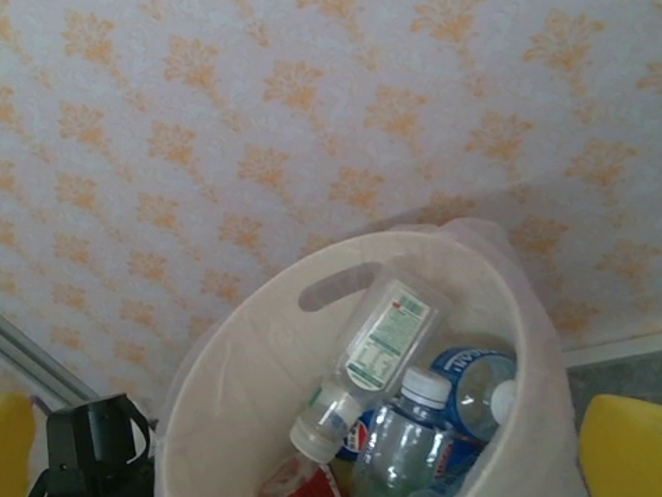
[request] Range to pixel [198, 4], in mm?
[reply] 436 millimeters
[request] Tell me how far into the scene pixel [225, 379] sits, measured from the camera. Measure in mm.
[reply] 456 millimeters
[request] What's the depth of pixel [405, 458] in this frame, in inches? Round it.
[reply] 15 inches
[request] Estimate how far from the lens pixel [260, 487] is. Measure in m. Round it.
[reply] 0.45 meters
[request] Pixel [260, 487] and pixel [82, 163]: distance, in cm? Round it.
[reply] 37 centimeters
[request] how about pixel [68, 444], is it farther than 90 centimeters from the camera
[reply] no
